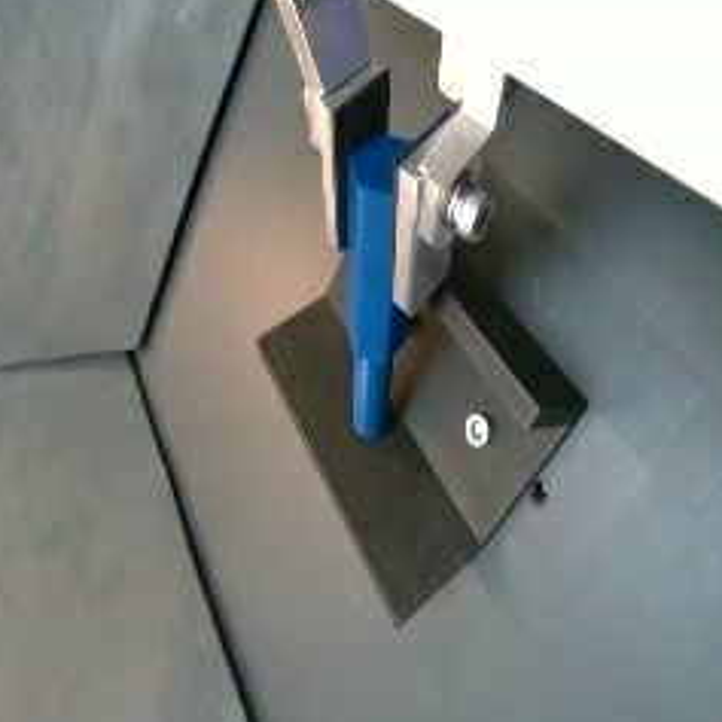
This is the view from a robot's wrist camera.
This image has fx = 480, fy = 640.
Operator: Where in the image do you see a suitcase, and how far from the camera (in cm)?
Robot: I can't answer that: there isn't a suitcase in the photo.
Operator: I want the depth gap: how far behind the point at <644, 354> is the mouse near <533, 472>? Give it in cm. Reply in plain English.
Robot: I don't see the mouse anywhere in the frame.
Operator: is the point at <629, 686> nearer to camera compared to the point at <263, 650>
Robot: Yes
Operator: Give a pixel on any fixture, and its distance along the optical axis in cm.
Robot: <431, 464>, 20.3 cm
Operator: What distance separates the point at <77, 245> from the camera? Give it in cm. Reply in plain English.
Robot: Roughly 36.1 cm.
